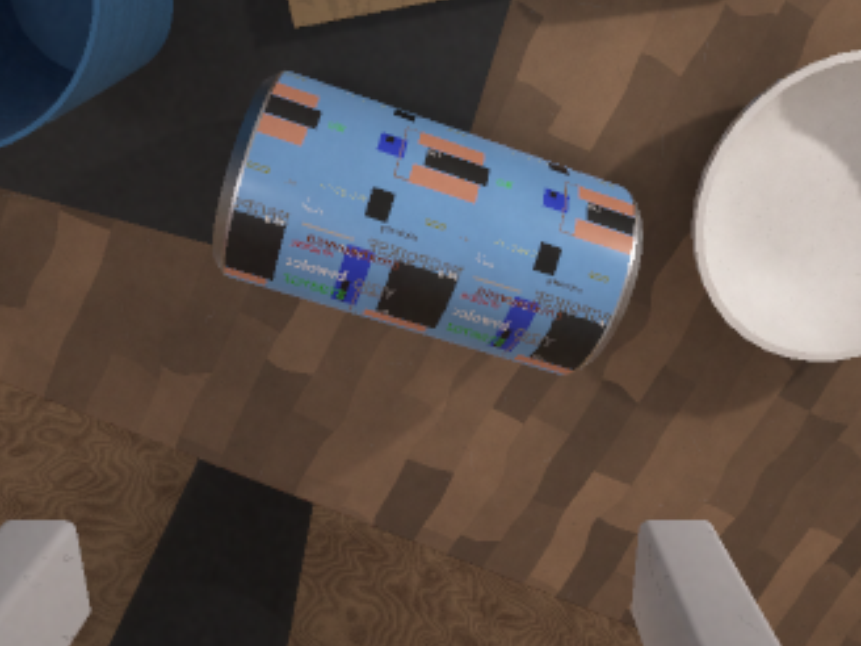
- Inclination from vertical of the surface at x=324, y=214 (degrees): 86
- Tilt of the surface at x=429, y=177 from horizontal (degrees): 38
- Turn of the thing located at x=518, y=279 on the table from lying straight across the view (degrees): 19
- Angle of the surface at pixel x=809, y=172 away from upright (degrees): 90
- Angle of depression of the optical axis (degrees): 69
